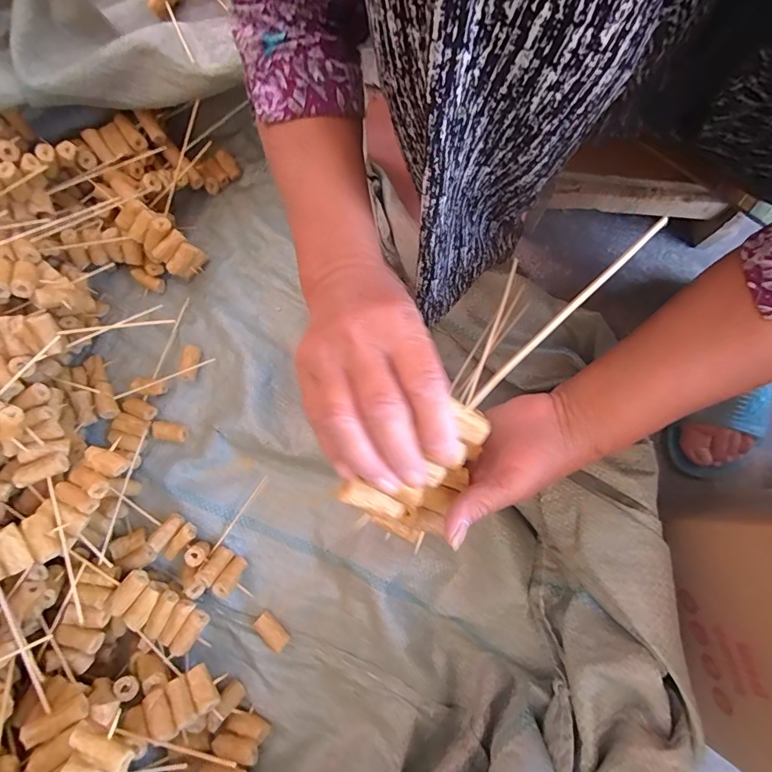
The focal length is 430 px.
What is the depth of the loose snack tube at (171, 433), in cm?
48.9
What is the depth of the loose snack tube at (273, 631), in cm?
43.2
